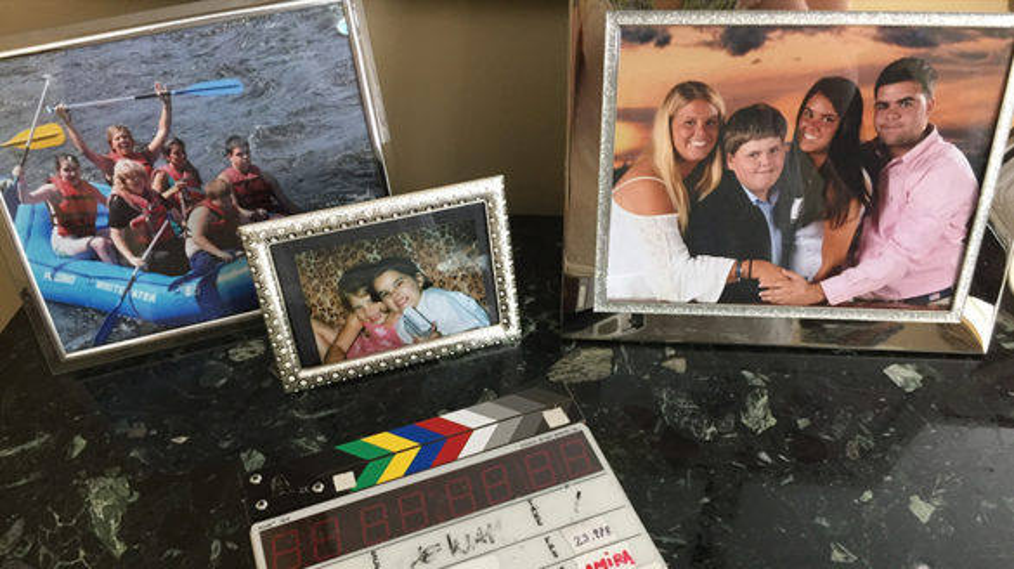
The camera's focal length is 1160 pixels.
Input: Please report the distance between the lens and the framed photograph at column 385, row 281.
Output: Maybe 75.9 centimetres.
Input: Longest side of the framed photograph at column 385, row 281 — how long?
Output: Approximately 16.5 centimetres.
